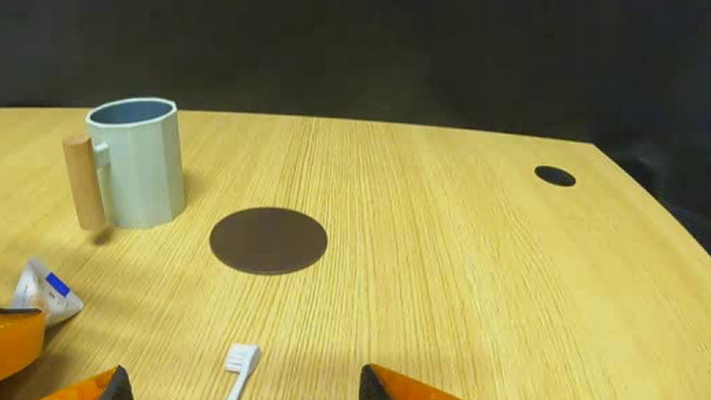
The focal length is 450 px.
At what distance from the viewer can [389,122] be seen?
55.5 centimetres

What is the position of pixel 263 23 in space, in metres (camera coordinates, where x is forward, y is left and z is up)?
(0.482, 0.100, 0.240)

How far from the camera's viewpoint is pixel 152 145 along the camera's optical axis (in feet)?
0.89

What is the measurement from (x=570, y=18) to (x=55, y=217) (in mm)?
599

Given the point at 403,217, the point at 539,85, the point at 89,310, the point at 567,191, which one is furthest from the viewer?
the point at 539,85

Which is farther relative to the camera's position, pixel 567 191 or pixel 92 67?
pixel 92 67

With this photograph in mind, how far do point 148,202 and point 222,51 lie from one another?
304 mm

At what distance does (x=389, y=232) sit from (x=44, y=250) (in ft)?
0.85

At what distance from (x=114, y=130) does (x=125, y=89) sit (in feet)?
1.15

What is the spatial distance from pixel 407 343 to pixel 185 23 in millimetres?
482

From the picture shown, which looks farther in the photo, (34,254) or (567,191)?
(567,191)

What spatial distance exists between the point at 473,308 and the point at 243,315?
0.470 feet

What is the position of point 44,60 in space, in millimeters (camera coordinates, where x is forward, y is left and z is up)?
(508, 454, 244)

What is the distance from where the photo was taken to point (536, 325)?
25.7 centimetres

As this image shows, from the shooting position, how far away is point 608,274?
1.011ft

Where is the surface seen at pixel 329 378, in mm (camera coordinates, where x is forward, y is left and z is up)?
(209, 9, -103)

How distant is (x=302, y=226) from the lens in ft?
1.07

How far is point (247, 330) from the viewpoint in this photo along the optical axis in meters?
0.23

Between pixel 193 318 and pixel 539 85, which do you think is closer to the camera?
pixel 193 318

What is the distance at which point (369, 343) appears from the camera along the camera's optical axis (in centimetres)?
23.4

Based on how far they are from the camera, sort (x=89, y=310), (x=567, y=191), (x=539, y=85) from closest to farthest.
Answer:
(x=89, y=310) → (x=567, y=191) → (x=539, y=85)

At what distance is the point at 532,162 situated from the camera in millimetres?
484

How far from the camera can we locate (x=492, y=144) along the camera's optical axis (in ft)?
1.71
